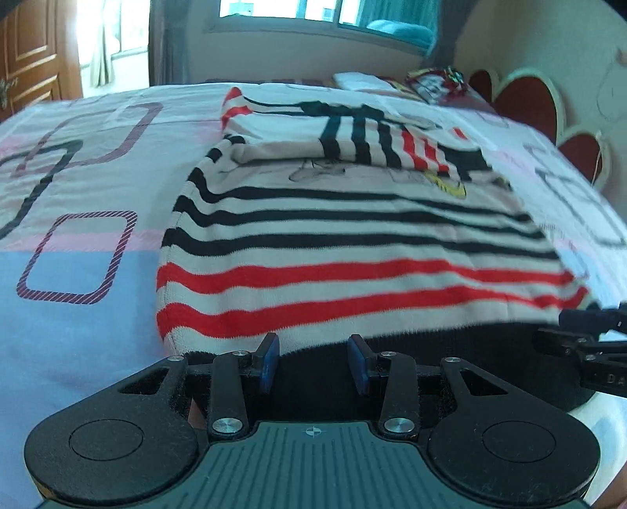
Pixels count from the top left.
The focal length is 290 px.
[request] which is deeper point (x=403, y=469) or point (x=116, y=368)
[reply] point (x=116, y=368)
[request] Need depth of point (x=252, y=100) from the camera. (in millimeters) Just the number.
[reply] 450
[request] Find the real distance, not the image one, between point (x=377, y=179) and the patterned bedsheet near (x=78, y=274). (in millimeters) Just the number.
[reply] 297
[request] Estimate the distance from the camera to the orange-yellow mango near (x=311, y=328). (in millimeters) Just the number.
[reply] Orange-yellow mango not visible
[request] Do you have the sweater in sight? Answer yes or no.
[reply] Yes
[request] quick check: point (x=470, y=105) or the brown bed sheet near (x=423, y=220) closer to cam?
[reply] Not in frame
